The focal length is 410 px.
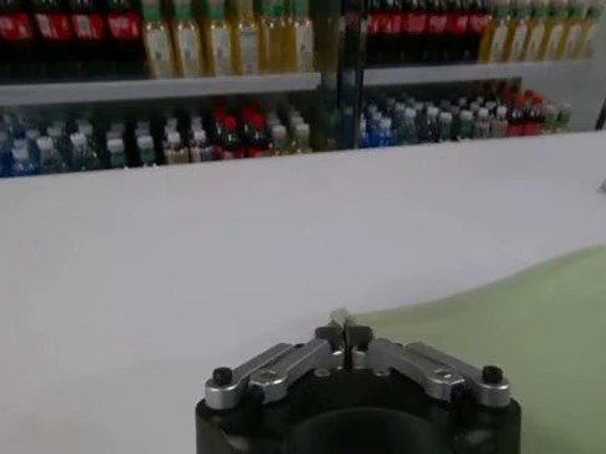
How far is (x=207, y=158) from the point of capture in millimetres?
1131

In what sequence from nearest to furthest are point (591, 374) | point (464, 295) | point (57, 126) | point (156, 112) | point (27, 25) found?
point (591, 374) < point (464, 295) < point (27, 25) < point (57, 126) < point (156, 112)

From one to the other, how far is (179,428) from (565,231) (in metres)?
0.329

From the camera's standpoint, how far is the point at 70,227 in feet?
1.061

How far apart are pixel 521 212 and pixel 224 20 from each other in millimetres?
905

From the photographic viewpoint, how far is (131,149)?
1.151m

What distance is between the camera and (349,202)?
1.201 ft

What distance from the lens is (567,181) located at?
1.357ft

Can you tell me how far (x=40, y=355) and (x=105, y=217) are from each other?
0.141m

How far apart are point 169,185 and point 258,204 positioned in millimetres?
90

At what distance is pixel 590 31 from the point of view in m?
1.297

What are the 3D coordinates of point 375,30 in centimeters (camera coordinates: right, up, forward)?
(20.0, 53.8, 111.2)

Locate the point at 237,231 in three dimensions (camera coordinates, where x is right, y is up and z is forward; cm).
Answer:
(-5.1, -0.4, 32.4)

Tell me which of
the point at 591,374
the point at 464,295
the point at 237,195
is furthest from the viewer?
the point at 237,195

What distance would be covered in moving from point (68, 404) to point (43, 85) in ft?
3.177

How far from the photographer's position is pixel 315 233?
322 mm

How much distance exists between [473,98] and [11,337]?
154.8 centimetres

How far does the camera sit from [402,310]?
0.829 ft

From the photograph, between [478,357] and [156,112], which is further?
[156,112]

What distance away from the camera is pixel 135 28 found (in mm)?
960

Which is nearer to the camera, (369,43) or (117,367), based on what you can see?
(117,367)

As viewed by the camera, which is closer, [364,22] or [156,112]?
[364,22]

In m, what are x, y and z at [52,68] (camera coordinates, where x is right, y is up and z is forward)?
(-0.578, 0.365, 0.960)
